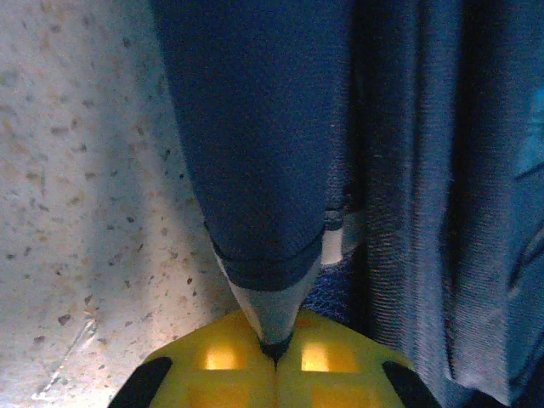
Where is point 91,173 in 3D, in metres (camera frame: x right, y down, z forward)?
(-0.047, -0.008, 0.085)

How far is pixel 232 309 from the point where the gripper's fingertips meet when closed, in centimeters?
3.6

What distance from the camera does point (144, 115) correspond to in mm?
92

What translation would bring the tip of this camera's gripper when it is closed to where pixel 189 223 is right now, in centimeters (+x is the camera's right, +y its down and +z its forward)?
(-2.8, -2.8, 1.4)

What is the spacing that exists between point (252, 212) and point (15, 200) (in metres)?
0.056

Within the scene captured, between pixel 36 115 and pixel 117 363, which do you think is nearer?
pixel 36 115

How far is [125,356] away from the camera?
0.100m

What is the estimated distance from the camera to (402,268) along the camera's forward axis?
107 mm

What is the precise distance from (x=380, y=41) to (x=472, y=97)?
0.130ft

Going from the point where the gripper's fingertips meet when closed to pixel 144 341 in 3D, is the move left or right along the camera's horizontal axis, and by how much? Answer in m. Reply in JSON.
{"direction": "left", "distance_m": 0.041}

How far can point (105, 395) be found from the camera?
97 mm

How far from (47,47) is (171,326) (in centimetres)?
8.5

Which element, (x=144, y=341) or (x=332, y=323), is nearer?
(x=332, y=323)

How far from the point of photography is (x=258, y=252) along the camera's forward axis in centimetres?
7.0

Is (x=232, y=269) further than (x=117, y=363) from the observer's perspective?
No

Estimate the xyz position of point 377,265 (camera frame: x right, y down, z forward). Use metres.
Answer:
(0.035, 0.021, 0.110)

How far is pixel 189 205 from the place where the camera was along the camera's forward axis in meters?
0.106

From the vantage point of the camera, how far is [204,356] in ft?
0.225

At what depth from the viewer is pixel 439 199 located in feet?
0.363

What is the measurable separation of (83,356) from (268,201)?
0.234 ft

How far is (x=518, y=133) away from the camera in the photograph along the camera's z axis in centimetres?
10.7

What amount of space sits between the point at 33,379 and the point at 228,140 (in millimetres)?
80

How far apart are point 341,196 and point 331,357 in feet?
0.162

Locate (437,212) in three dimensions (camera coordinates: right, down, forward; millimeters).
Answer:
(56, 3, 111)

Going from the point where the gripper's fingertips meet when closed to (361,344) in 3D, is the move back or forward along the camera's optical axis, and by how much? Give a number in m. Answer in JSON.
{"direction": "back", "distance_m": 0.024}
